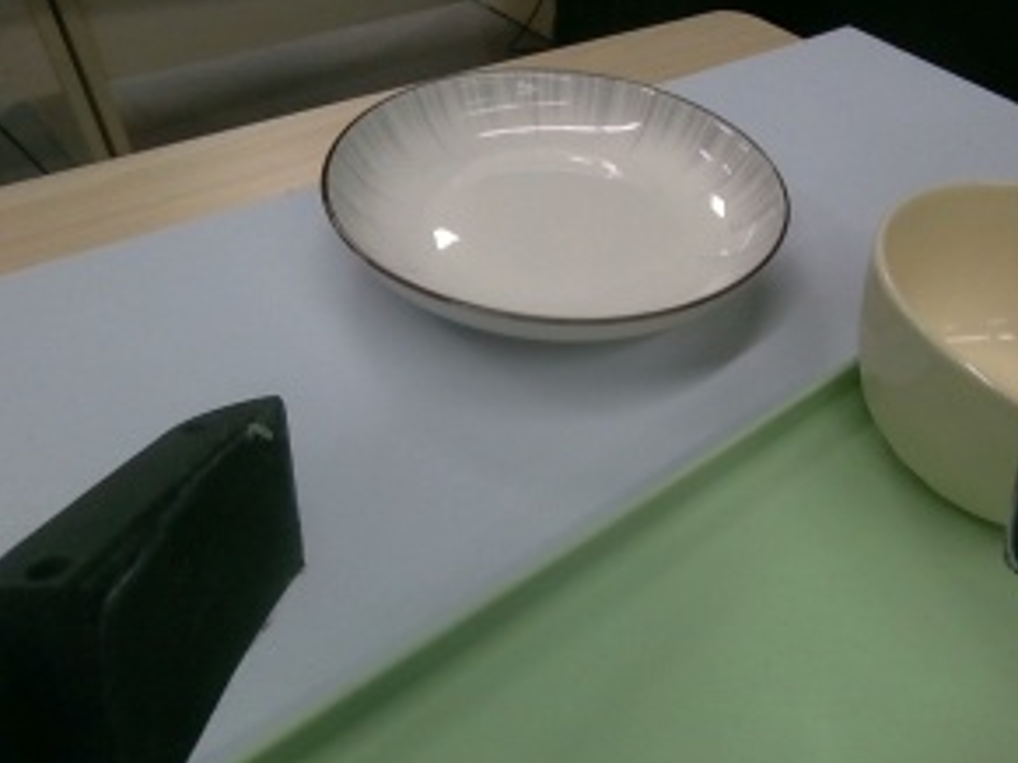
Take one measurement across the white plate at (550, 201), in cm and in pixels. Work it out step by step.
Physical size ≈ 17.5 cm
Opposite edges: (327, 204), (785, 204)
Apparent size = 785 − 327 = 458 px
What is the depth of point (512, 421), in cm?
24.8
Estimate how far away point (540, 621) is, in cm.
19.6
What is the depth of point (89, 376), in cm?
24.7
